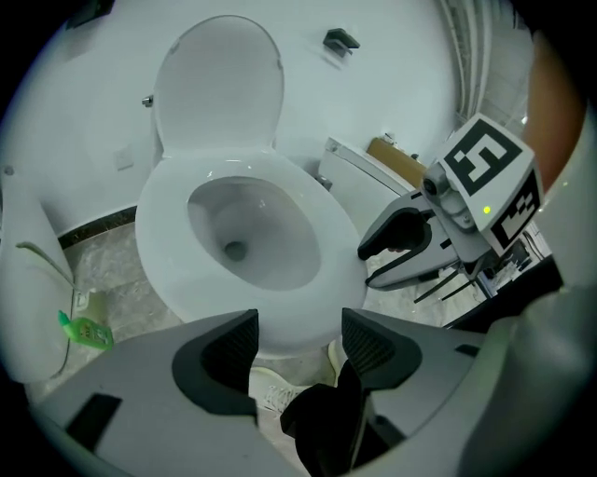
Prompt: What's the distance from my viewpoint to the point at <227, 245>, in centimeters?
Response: 43.0 cm from the camera.

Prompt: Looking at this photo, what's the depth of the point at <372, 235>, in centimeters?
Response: It's about 17.9 cm away.

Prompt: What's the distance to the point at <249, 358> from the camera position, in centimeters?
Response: The point at <249, 358> sits about 6.9 cm away.

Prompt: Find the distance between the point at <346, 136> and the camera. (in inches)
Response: It's roughly 37.3 in from the lens.

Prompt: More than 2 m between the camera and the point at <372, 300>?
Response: no

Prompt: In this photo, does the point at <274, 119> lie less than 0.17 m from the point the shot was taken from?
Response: no

